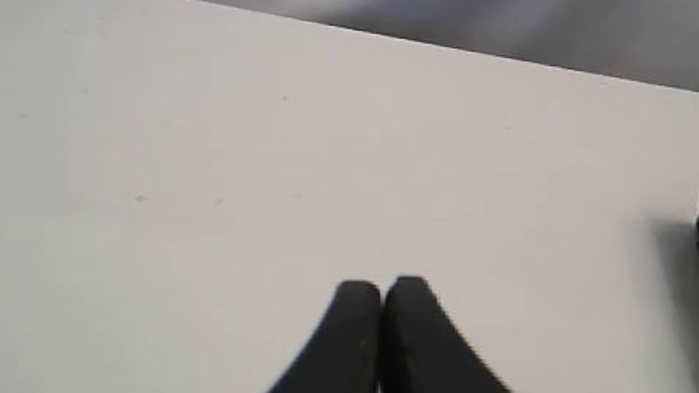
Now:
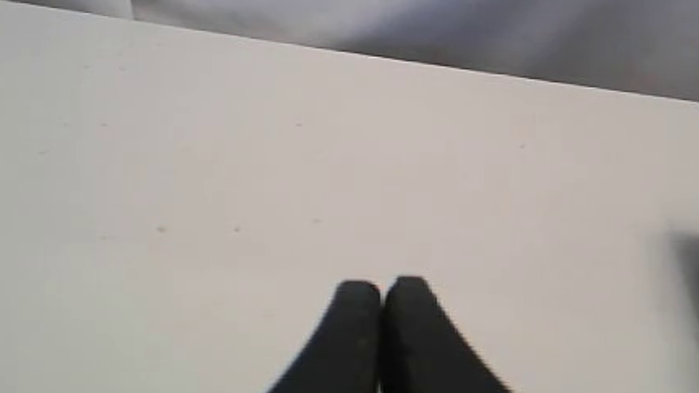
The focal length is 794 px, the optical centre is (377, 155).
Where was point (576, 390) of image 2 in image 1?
[553, 373]
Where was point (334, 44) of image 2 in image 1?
[323, 17]
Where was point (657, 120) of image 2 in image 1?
[642, 106]
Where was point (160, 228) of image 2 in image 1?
[140, 198]
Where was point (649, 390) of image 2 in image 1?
[624, 375]
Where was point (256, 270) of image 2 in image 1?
[236, 244]
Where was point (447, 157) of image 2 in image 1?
[432, 136]
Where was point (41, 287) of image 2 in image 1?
[16, 253]
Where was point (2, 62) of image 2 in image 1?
out of view
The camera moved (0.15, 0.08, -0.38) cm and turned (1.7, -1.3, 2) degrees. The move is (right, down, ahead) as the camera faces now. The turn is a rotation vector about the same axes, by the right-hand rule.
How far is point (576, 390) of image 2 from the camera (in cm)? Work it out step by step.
In image 1: (553, 373)
Lens distortion: small
Without the rotation = (553, 373) rotated by (-1.7, 1.3, -2) degrees = (582, 393)
Shift in x = 582 - 576 = 6 px, too small to triangulate
Estimated depth ≈ 37.7 cm
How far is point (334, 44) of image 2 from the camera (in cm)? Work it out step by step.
In image 1: (323, 17)
Lens distortion: small
Without the rotation = (323, 17) rotated by (-1.7, 1.3, -2) degrees = (337, 43)
Shift in x = 337 - 334 = 3 px, too small to triangulate
Estimated depth ≈ 87.2 cm
